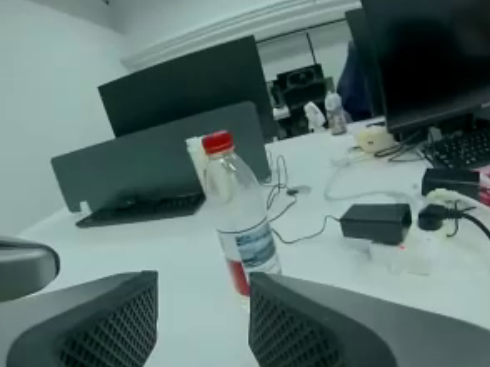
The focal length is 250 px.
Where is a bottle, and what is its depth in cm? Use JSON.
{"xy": [234, 189], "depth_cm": 25.9}
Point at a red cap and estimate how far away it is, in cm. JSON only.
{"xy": [215, 142], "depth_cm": 26.1}
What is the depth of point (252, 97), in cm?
83.6
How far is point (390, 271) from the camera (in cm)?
27.5
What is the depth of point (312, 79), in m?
2.651
